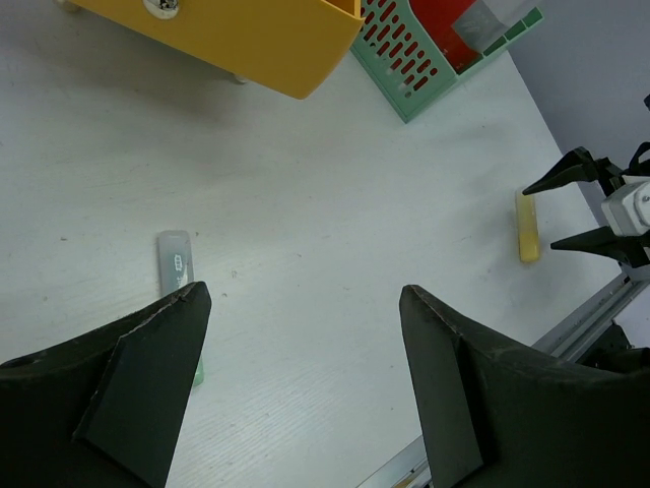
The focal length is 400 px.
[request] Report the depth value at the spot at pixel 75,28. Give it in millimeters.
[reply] Around 332 mm.
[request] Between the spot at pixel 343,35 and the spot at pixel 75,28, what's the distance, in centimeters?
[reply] Around 24.1 cm.
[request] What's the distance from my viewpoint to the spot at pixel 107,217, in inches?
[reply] Around 11.8 in.
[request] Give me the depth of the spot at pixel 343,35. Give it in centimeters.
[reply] Around 24.6 cm.
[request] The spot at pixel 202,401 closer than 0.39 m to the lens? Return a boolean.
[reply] True
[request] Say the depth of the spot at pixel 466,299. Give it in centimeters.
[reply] Around 46.4 cm.
